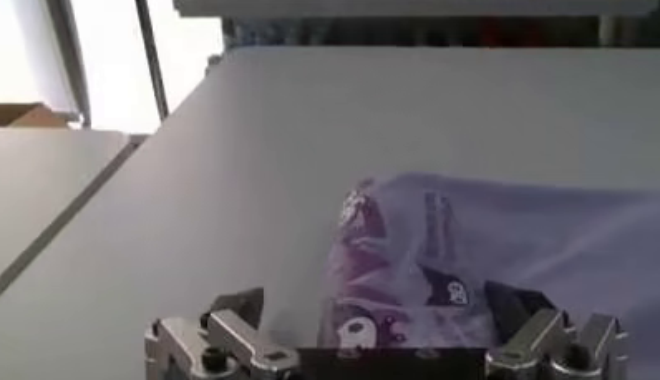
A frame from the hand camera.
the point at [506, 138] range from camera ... 36 cm
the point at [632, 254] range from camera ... 26 cm
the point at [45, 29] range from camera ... 185 cm
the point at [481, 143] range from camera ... 36 cm
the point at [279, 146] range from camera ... 37 cm
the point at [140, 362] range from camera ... 22 cm
